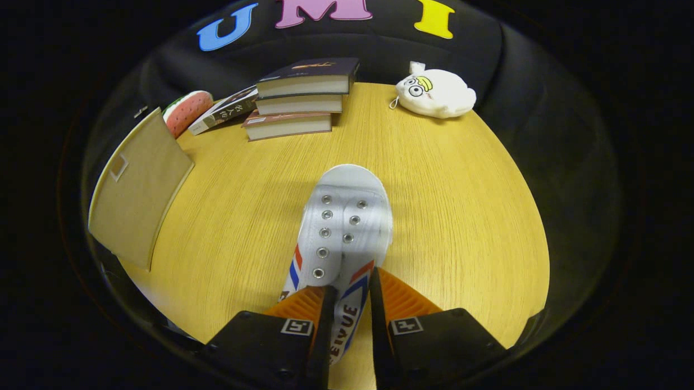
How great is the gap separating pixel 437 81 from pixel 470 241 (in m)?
0.340

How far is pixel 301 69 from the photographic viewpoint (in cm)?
25.5

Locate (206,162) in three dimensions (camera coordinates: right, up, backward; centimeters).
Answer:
(-28.2, 7.7, -28.6)

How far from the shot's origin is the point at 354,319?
0.105 metres

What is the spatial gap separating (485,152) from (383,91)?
0.319 m

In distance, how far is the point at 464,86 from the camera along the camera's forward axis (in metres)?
0.264

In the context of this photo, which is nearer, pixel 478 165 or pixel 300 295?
pixel 300 295

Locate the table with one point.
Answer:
[456, 215]

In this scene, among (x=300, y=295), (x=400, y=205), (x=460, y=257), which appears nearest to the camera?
(x=300, y=295)

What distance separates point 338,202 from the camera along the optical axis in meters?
0.148

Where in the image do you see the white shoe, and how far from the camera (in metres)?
(342, 232), 0.137 metres

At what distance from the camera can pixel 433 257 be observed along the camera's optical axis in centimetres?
16.2

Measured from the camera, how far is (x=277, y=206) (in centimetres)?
21.6

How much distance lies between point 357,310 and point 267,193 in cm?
19.2

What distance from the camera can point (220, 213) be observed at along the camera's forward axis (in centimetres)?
21.5

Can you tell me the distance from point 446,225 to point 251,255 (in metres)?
0.224

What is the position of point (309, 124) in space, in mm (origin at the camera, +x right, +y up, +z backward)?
(-64, 137, -289)

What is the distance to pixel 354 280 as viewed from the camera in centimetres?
12.1

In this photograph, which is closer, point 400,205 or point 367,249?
point 367,249
